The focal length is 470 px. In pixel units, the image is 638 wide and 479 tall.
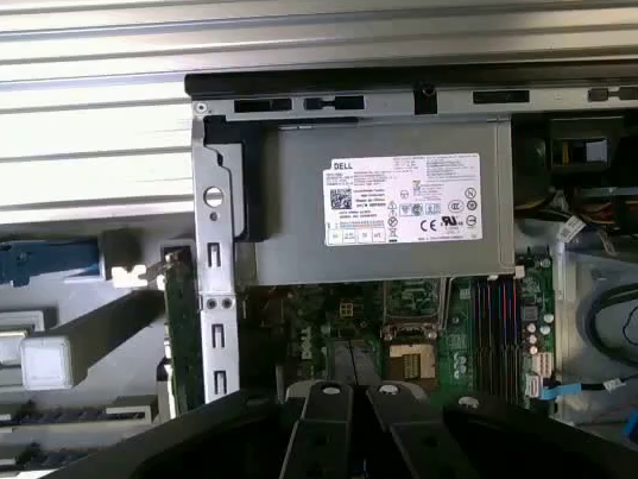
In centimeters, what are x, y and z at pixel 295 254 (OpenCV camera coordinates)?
(-1.2, 0.8, 23.2)

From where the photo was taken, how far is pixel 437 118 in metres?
0.225

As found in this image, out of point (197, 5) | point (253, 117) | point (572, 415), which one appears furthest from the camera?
point (572, 415)

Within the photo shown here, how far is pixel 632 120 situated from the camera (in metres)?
0.273

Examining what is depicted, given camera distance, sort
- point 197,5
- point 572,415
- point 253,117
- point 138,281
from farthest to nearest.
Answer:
point 572,415, point 197,5, point 138,281, point 253,117

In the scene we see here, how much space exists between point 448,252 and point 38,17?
0.374 m

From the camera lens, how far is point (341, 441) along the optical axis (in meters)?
0.092

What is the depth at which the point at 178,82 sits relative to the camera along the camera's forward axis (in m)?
0.378

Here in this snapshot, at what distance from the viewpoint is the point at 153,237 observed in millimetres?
382

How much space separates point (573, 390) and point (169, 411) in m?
0.306

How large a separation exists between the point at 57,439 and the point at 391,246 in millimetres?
339

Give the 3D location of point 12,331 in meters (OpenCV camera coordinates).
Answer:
(-0.246, 0.073, 0.373)

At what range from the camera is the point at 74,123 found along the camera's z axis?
1.244 feet

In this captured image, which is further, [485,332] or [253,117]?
[485,332]

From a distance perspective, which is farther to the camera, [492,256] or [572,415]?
[572,415]

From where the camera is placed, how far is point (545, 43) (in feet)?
1.232

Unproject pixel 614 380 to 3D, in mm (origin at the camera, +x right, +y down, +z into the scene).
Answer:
(246, 118, 391)

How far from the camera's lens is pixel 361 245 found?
0.233 meters

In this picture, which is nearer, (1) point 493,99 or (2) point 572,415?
(1) point 493,99

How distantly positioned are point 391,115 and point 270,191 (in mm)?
68

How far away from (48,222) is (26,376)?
0.175 metres

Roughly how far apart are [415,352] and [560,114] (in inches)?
8.66

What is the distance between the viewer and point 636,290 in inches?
15.06
